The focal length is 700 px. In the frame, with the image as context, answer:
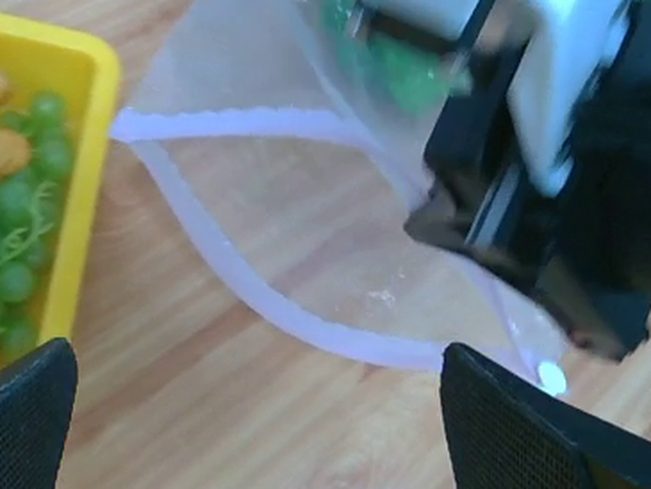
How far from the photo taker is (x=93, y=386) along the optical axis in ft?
1.079

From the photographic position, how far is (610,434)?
0.101 m

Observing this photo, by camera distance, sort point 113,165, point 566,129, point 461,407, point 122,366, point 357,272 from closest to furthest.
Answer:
point 461,407 → point 566,129 → point 122,366 → point 113,165 → point 357,272

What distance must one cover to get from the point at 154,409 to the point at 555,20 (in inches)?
10.59

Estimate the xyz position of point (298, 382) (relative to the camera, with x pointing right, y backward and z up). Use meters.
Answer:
(-0.015, -0.366, -0.073)

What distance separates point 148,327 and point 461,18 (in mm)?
263

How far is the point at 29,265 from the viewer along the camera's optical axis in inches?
11.58

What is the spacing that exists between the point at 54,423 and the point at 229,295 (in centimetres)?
24.4

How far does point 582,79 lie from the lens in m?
0.168

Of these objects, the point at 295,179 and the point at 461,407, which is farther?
the point at 295,179

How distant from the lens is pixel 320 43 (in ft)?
1.478

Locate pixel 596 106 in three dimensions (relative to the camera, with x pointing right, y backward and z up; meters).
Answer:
(0.066, -0.178, 0.034)

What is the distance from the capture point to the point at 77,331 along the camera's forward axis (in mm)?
335

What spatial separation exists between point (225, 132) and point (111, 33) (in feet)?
0.293

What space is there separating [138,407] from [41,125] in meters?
0.146

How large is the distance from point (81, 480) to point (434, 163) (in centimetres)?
23.2

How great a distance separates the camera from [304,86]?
1.426ft

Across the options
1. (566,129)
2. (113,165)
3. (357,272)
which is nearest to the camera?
(566,129)

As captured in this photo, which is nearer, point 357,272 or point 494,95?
point 494,95

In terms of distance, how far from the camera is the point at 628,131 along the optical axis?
0.174m

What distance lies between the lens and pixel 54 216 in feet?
0.991

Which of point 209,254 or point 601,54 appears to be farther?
point 209,254

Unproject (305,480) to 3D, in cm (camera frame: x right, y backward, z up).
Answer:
(-1.0, -34.9, -12.0)
